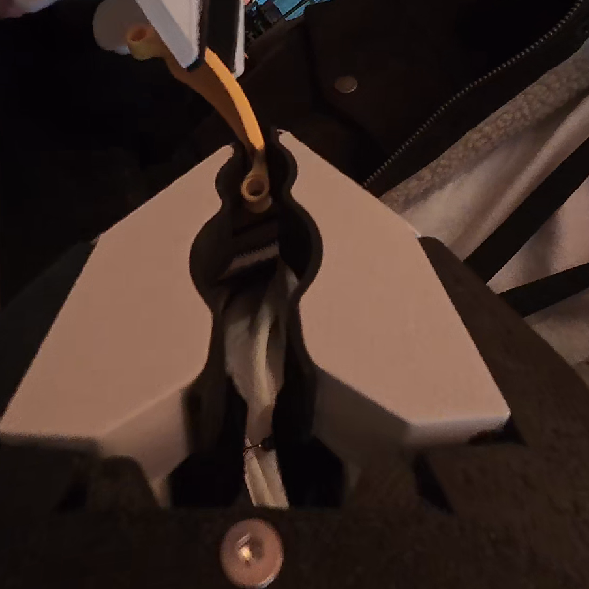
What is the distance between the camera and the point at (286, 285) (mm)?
319mm

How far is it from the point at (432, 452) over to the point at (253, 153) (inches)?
3.3in

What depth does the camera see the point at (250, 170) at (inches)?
5.0in

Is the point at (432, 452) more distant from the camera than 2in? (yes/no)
yes

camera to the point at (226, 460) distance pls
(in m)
0.219m

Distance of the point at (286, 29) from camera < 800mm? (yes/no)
yes

